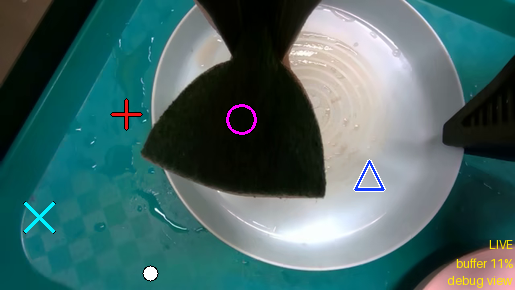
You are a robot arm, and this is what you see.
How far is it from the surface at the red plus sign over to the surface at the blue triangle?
Approx. 16.0 centimeters
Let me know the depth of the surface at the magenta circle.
Approx. 7.2 centimeters
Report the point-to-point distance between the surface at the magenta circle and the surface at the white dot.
Approx. 13.1 centimeters
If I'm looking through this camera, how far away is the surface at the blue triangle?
Approx. 16.6 centimeters
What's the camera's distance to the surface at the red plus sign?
Approx. 16.6 centimeters
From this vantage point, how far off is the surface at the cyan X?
Approx. 15.4 centimeters
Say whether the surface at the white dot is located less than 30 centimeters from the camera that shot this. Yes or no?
Yes
